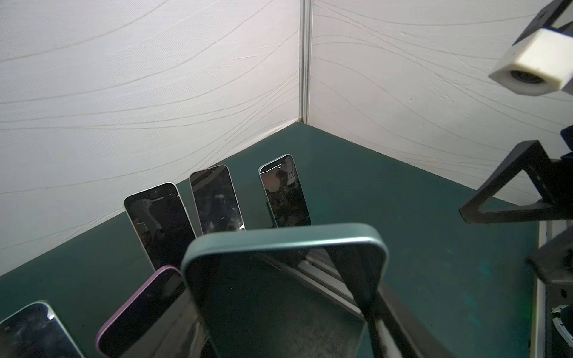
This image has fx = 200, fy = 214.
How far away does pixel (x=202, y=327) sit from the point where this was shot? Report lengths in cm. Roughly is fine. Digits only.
8
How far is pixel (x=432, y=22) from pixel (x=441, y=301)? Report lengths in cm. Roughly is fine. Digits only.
56
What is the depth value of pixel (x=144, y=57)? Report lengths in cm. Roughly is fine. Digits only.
43
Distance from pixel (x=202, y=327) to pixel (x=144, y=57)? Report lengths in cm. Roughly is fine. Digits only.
52
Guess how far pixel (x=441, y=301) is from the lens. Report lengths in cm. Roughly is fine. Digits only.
33
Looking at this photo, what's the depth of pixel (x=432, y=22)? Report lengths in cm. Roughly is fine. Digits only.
47
